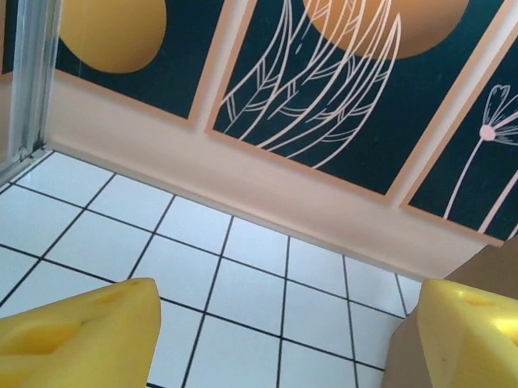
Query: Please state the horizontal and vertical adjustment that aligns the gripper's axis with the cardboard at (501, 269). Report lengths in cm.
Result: right by 20.3 cm, down by 18.9 cm
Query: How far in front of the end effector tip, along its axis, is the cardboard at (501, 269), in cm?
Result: about 21.5 cm
